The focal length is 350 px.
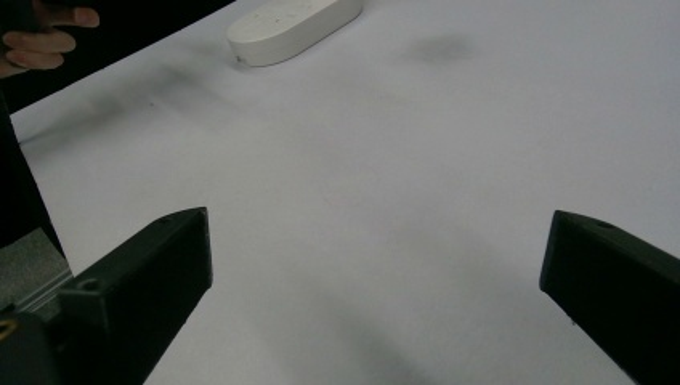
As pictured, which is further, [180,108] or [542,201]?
[180,108]

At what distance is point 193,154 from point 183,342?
16.5cm

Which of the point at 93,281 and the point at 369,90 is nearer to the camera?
the point at 93,281

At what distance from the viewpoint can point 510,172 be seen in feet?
0.671

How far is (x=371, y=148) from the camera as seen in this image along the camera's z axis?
0.814ft

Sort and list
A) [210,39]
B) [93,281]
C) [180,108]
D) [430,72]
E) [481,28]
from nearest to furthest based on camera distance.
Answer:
[93,281], [430,72], [481,28], [180,108], [210,39]

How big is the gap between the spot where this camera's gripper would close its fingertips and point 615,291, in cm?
6.5

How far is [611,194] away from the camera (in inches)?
7.05

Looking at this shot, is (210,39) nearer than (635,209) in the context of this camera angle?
No

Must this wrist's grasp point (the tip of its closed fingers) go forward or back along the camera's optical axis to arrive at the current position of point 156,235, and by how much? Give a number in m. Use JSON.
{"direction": "back", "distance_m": 0.034}

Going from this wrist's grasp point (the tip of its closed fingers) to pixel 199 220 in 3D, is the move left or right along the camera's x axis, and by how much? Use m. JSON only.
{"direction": "left", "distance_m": 0.045}

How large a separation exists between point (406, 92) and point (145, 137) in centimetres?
25.3

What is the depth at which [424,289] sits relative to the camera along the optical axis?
171 mm

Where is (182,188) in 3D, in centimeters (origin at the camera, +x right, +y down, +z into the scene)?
(-12.2, -0.4, 27.2)

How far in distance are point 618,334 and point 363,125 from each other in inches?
8.59

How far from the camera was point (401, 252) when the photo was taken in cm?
18.8

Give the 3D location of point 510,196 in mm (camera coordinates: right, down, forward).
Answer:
(96, 2, 194)

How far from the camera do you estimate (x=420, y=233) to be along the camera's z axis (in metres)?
0.193

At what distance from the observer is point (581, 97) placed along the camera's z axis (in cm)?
23.0

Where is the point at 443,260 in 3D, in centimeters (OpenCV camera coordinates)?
(5.4, 3.5, 17.9)

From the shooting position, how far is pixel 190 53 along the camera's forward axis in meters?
0.455

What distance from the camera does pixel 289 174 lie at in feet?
0.824

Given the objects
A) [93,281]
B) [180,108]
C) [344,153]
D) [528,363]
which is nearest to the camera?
[93,281]

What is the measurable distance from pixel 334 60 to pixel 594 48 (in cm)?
21.7

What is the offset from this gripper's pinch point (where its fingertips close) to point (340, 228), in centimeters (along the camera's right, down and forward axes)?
(-0.8, 1.3, 9.6)

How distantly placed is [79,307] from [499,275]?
0.164 m

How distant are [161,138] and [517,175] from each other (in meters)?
0.303
